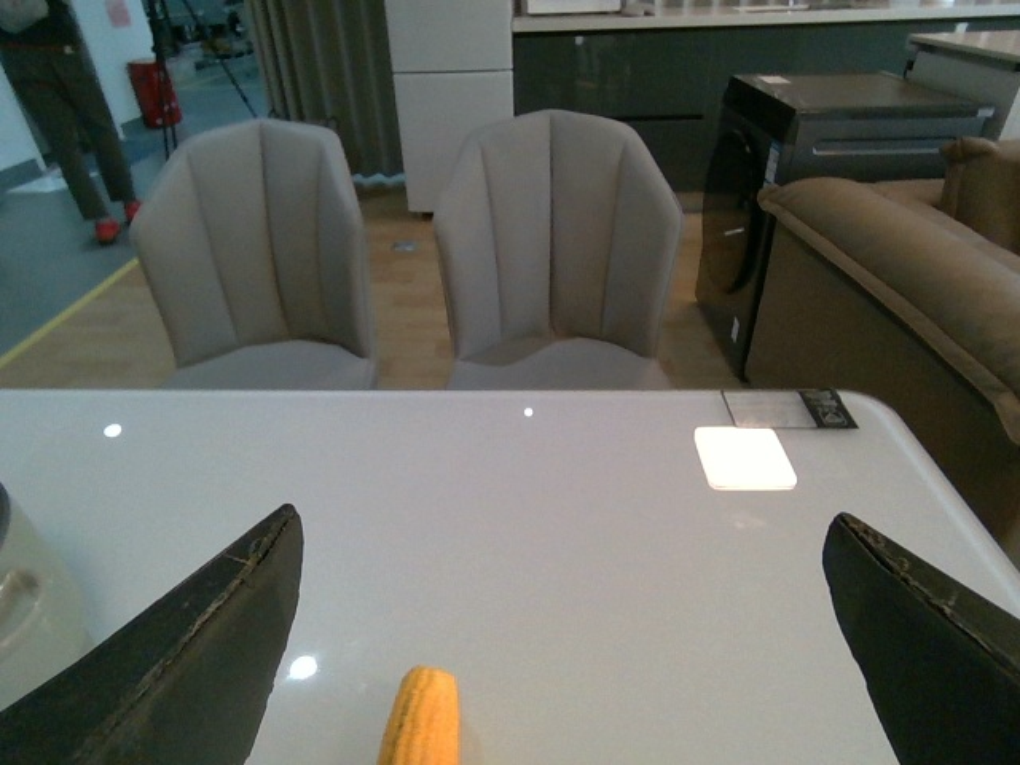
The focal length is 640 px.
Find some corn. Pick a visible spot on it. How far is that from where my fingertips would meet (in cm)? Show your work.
Where the fingertips would meet: at (560, 532), depth ~ 10.0 cm
Corn: at (421, 717), depth ~ 36.9 cm
Ahead = object depth - fingertip depth = 36.9 - 10.0 = 26.9 cm
Right of the fingertips ~ -6.0 cm
Down from the fingertips ~ 16.9 cm
Distance = sqrt(ahead**2 + right**2 + down**2) = sqrt(26.9**2 + (-6.0)**2 + 16.9**2) = 32.3 cm
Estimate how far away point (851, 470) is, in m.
0.648
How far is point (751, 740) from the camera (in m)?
0.418
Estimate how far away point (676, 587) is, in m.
0.527
